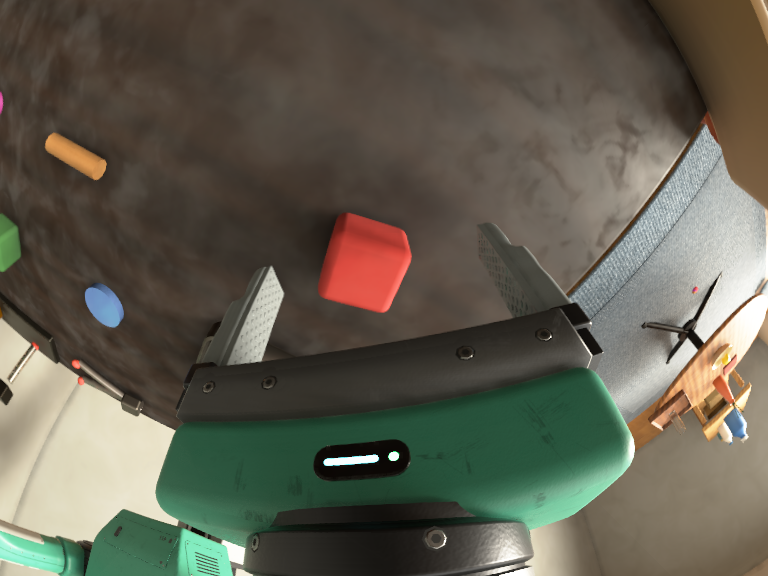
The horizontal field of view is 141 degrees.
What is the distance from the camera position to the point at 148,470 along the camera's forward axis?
51.02 inches

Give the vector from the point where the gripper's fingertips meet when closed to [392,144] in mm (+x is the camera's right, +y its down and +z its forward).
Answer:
(10, -67, 1)

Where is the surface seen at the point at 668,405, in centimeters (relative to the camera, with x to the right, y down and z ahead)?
(161.3, 66.6, 114.9)

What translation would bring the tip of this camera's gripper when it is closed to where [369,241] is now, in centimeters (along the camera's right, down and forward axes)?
(-0.3, -1.0, -0.2)

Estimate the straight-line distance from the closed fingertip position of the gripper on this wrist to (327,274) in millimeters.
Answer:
28

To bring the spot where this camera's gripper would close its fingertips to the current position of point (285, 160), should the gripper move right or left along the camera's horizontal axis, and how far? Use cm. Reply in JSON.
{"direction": "left", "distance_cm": 5.3}

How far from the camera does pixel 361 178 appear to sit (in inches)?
6.94

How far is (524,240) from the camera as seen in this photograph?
0.20 m

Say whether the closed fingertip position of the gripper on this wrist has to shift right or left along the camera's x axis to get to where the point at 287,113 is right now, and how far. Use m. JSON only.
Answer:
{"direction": "left", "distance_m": 0.049}

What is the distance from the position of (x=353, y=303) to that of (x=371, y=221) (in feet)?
0.16

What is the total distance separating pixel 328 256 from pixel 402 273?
42 millimetres

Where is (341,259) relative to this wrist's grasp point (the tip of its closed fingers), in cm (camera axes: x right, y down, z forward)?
(-1.8, 0.0, 0.0)

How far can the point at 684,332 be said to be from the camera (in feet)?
4.48

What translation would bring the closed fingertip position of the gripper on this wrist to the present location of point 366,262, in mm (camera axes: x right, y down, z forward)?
(-4, 1, 1)

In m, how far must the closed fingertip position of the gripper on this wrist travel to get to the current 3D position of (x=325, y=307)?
0.08

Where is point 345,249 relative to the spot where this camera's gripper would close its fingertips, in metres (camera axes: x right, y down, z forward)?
(-0.015, -0.005, -0.004)

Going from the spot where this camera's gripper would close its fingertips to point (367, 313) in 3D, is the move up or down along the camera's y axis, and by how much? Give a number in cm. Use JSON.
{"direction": "down", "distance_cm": 3.4}

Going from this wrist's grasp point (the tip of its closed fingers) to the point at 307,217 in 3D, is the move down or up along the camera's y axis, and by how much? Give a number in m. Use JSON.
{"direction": "up", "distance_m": 0.029}

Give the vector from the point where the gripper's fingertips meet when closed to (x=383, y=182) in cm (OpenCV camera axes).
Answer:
(0.5, -4.8, 1.4)
